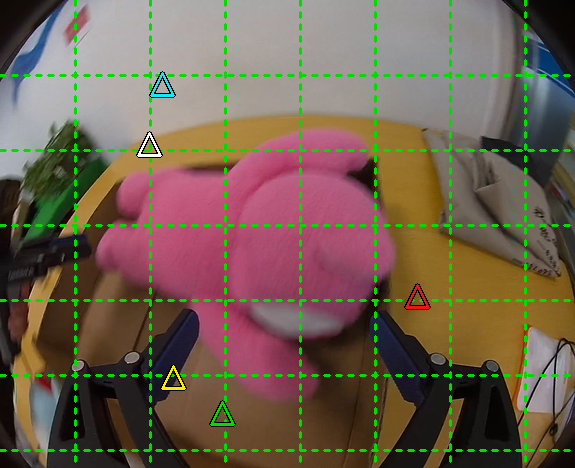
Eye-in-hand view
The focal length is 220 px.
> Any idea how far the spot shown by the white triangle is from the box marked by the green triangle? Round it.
approximately 84 centimetres
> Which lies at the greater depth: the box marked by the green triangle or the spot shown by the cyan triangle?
the spot shown by the cyan triangle
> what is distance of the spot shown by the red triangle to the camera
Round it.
approximately 21 centimetres
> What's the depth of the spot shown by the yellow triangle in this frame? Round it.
approximately 7 centimetres
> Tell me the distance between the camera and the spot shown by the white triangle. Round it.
approximately 63 centimetres
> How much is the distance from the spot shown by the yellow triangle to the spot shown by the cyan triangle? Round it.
approximately 79 centimetres
